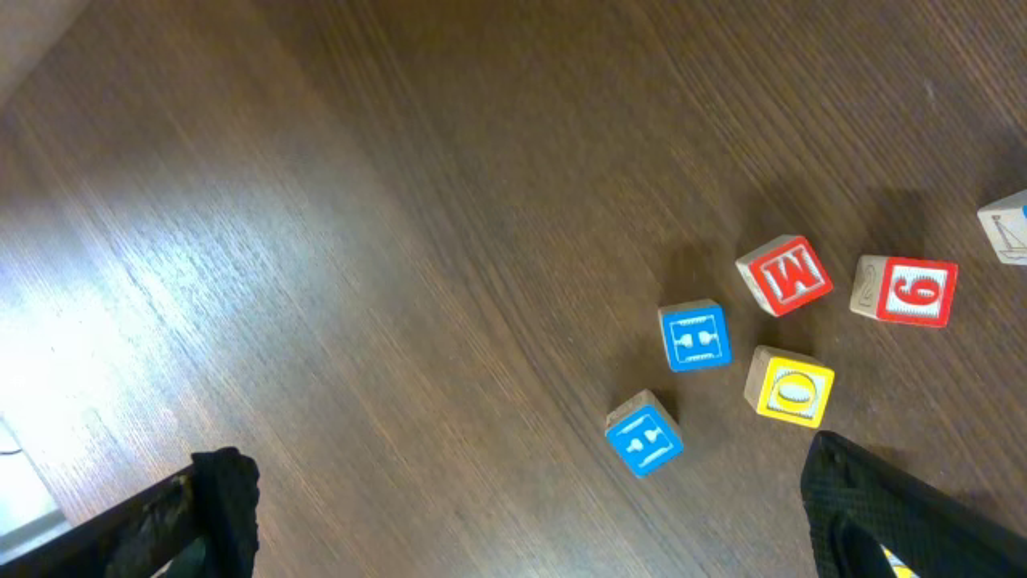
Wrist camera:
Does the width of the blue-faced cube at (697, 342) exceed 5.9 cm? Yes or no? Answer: no
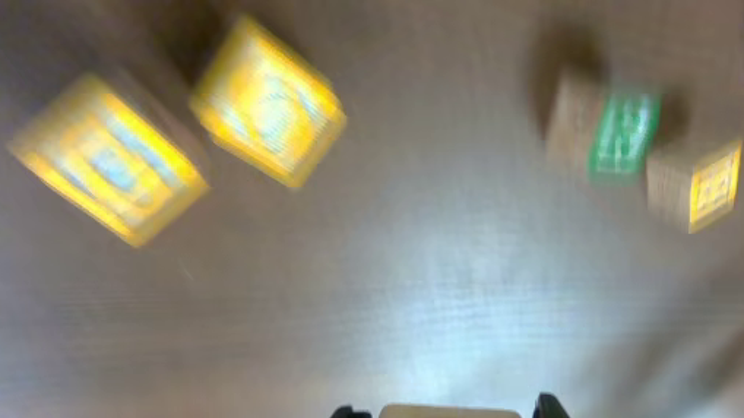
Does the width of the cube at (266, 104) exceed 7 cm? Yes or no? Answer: no
